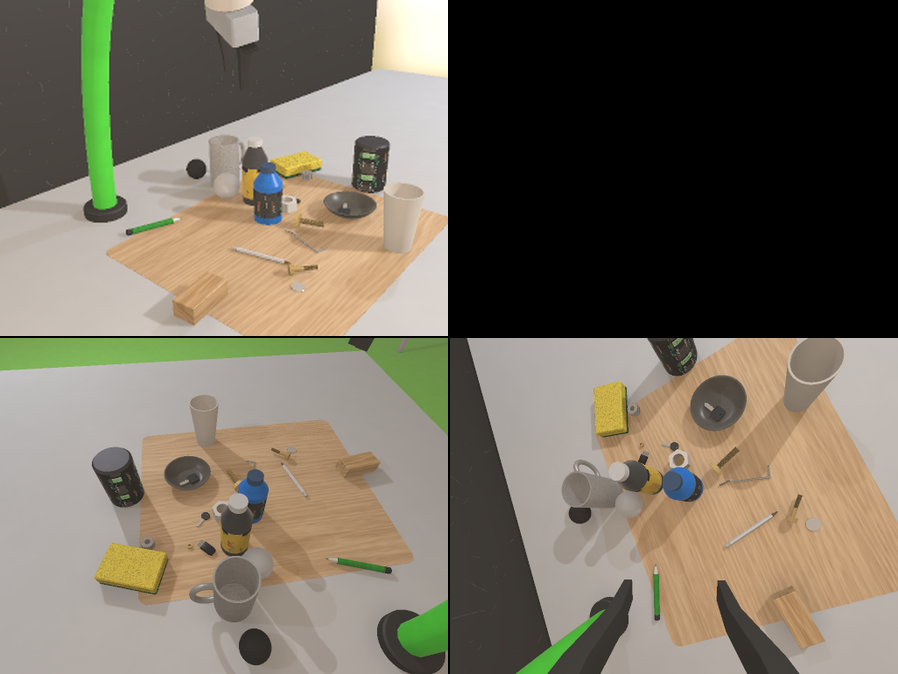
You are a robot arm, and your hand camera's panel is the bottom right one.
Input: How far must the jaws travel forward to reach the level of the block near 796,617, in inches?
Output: 7.9 in
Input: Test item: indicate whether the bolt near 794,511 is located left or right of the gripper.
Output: right
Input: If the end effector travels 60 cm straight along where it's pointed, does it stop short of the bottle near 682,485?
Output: no
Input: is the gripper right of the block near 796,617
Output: no
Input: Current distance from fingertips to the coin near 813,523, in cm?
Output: 34.6 cm
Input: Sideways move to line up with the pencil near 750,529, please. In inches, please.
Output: 5.5 in right
